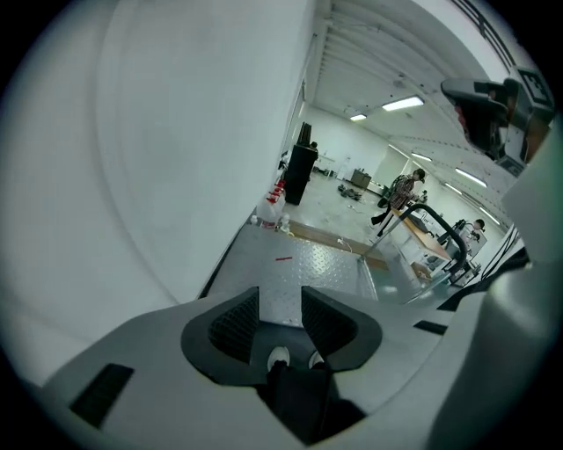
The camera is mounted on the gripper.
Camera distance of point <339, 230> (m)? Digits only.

2.285

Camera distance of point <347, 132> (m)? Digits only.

4.327

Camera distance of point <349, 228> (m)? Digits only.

2.464

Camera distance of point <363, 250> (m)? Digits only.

1.833

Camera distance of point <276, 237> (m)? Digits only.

1.020

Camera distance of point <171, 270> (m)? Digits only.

0.374

